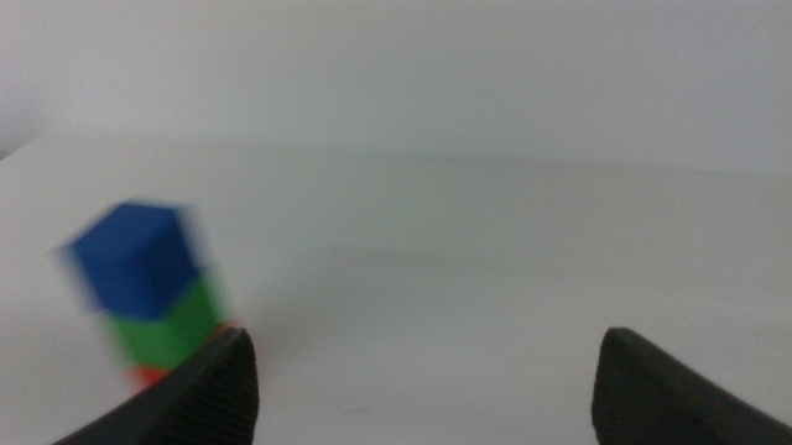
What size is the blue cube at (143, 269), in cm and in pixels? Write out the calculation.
Physical span ≈ 7.2 cm
Opposite edges: (113, 209), (166, 312)
Span in pixels = √((166 - 113)² + (312 - 209)²) = 116 px
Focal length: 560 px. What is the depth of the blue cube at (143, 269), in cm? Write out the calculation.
Depth = focal length · physical span / span in pixels = 560 · 7.2 / 116 = 34.8 cm
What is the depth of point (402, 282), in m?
0.47
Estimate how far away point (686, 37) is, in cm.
50.9
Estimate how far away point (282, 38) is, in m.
0.59
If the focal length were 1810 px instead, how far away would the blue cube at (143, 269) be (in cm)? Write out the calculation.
Depth = focal length · physical span / span in pixels = 1810 · 7.2 / 116 = 112.3 cm
